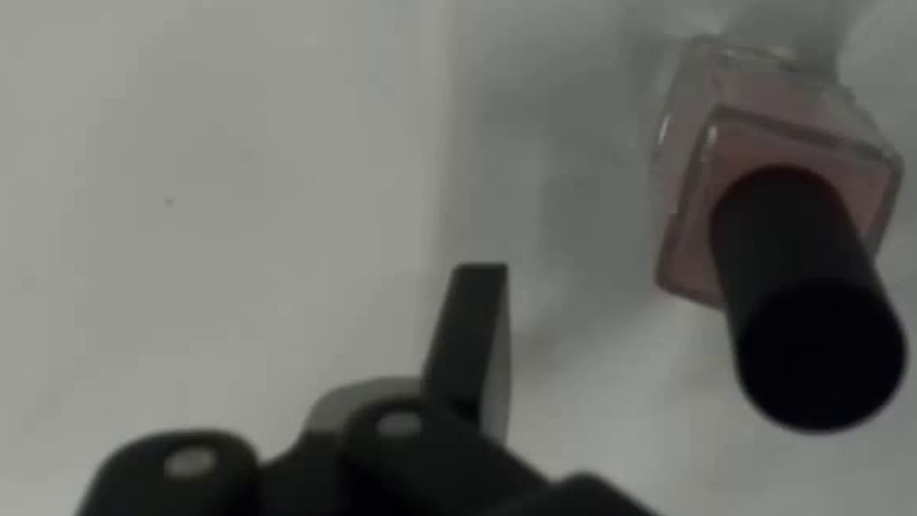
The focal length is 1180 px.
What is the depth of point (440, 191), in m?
0.198
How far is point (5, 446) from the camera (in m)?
0.212
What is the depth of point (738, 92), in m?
0.164
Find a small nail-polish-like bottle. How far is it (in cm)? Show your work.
Location: (773, 170)
Edges: (657, 235), (883, 231)
Apparent span = √((883 - 657)² + (235 - 231)²) = 226 px
Actual span ≈ 3.0 cm
Distance = focal length × actual span / apparent span = 1180 × 3.0 / 226 = 15.7 cm
